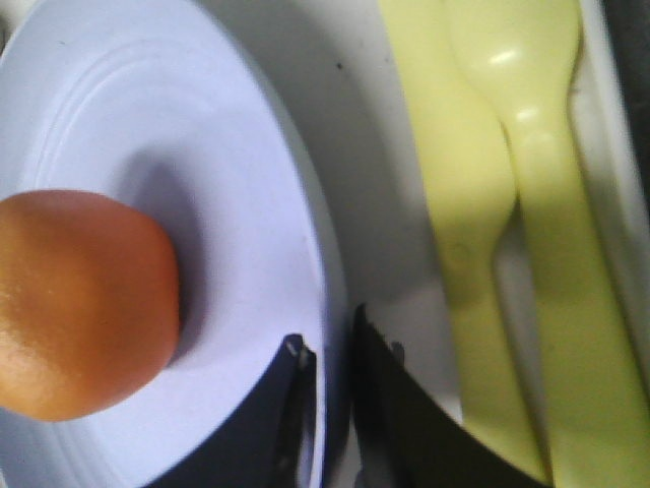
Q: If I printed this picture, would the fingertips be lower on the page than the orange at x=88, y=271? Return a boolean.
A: True
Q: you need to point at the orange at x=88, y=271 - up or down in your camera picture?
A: Up
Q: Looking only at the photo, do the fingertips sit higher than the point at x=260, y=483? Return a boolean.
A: True
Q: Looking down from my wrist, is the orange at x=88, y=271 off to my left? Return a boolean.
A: True
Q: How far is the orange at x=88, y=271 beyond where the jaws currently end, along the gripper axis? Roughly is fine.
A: 19 mm
